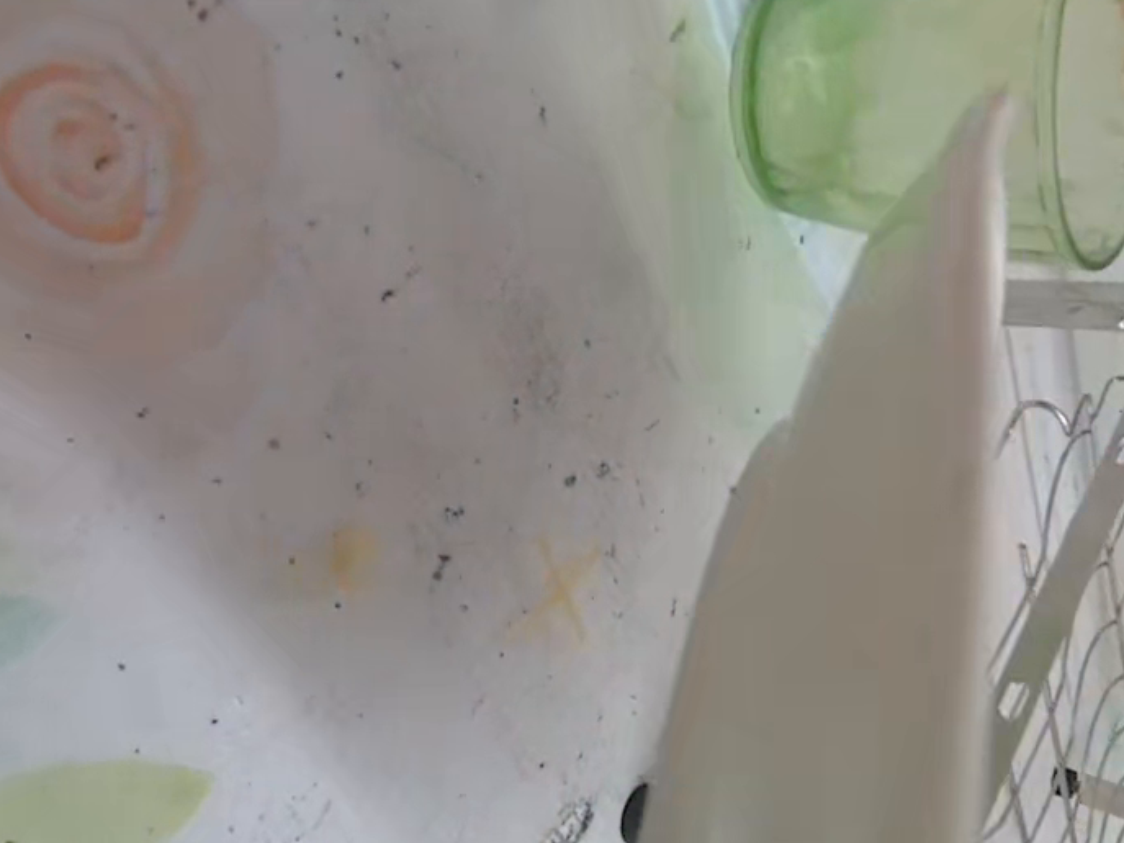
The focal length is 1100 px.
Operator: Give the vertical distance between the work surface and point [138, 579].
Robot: It's 0.0 centimetres up.
